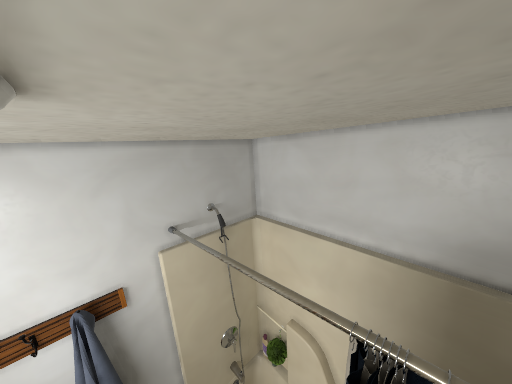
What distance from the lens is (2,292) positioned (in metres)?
0.743

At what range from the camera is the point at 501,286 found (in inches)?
26.66

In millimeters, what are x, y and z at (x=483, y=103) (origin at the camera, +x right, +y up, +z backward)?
(618, 241, -506)

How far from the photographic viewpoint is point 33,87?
0.675ft

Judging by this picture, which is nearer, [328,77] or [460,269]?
[328,77]

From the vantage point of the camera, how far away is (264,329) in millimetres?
1803

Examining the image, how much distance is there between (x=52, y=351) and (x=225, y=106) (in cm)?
136.3

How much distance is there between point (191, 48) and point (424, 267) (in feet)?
3.743

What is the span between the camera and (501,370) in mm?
677

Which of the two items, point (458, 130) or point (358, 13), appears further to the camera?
point (458, 130)

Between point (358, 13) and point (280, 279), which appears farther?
point (280, 279)

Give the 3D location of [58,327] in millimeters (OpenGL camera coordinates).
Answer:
(-905, -621, -853)

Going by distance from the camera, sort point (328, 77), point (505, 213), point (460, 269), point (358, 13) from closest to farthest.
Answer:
1. point (358, 13)
2. point (328, 77)
3. point (505, 213)
4. point (460, 269)

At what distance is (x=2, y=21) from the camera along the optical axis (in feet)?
0.356

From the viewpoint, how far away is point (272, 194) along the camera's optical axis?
145.2cm

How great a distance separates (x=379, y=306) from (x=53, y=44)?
1.327 meters

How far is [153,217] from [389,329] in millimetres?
1390

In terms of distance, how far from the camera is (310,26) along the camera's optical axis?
0.131 metres

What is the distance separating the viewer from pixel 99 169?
89.5 cm

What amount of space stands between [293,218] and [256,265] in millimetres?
611

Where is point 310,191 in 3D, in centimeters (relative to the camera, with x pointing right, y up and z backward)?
(34.9, 0.3, -119.3)

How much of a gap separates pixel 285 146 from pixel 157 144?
789 mm

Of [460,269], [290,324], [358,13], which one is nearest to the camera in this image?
[358,13]
